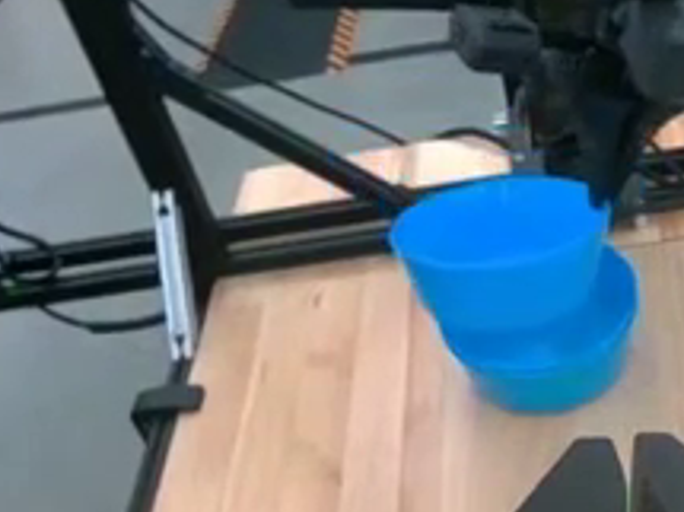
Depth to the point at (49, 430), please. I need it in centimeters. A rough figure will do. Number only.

220

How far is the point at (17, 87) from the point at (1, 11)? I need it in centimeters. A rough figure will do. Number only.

68

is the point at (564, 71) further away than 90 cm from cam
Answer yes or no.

no

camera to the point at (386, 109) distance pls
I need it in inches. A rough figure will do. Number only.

111

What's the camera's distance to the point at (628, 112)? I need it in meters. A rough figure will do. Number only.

0.51

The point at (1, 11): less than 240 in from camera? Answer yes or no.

yes

